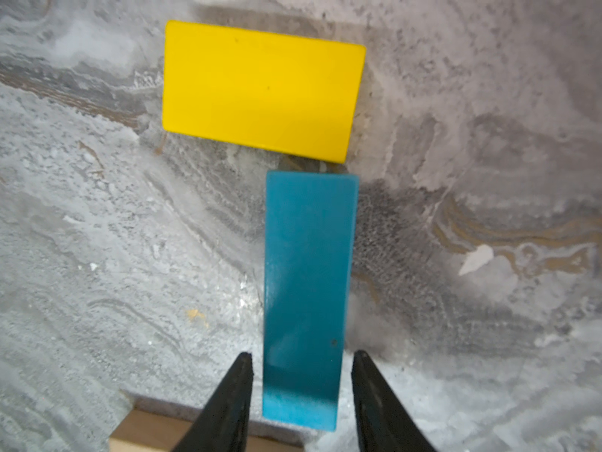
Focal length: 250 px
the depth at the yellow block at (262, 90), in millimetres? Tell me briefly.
Looking through the camera, the yellow block at (262, 90) is about 74 mm away.
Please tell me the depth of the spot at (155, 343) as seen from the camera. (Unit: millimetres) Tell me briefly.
Measured from the camera, the spot at (155, 343) is 118 mm away.
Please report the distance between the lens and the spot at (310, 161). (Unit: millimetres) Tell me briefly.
The spot at (310, 161) sits 90 mm from the camera.
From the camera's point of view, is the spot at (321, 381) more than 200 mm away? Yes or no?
No
